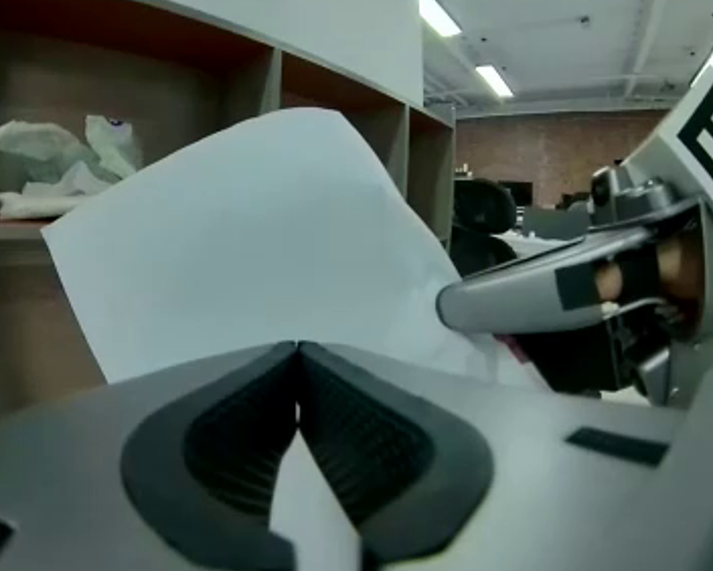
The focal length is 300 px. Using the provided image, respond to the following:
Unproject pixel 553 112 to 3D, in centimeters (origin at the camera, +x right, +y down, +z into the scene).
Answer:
(315.6, -239.7, 390.7)

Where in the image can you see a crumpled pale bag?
[45,165]

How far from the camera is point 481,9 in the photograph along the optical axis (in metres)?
2.041

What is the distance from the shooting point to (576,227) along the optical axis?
220.4cm

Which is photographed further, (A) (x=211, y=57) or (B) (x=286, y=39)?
(B) (x=286, y=39)

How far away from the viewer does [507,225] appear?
794 millimetres

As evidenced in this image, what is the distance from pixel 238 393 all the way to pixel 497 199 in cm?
85.1

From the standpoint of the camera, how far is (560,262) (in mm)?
129

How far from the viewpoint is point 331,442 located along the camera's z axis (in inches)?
4.02

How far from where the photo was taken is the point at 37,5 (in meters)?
0.101

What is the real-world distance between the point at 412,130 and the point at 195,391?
78.9 cm

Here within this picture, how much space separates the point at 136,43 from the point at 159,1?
9.6cm

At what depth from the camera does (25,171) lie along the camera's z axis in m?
0.143

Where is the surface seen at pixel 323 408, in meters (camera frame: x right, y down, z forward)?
(-0.010, 0.041, 0.103)

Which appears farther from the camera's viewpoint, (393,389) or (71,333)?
(71,333)

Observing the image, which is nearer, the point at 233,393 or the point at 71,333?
the point at 233,393

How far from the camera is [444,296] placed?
0.167 metres

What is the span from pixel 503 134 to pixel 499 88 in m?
1.282
